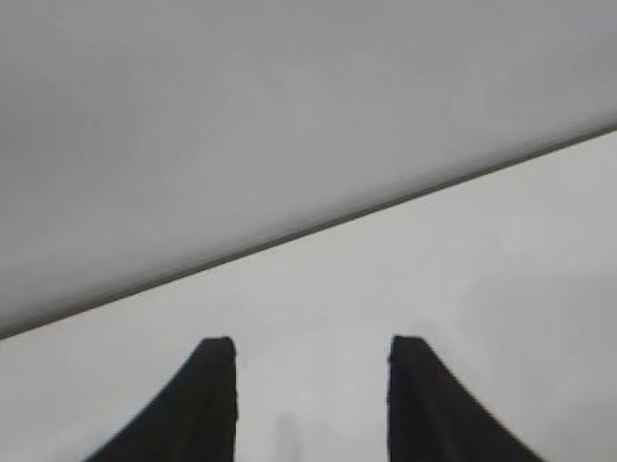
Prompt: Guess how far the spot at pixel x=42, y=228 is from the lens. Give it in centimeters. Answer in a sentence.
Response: The spot at pixel x=42, y=228 has a depth from the camera of 26.7 cm.

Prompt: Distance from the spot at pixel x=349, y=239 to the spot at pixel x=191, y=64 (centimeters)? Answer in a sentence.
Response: The 3D distance between the spot at pixel x=191, y=64 and the spot at pixel x=349, y=239 comes to 12.8 cm.

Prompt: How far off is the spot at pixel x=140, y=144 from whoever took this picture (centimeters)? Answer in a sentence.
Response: In this image, the depth of the spot at pixel x=140, y=144 is roughly 24.7 cm.

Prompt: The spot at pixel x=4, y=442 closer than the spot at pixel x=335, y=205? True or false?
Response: true

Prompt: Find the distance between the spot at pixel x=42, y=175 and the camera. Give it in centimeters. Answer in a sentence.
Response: From where the picture was taken, the spot at pixel x=42, y=175 is about 24.1 cm away.

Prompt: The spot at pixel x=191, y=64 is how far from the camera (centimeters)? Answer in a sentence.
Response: The camera is separated from the spot at pixel x=191, y=64 by 22.3 cm.

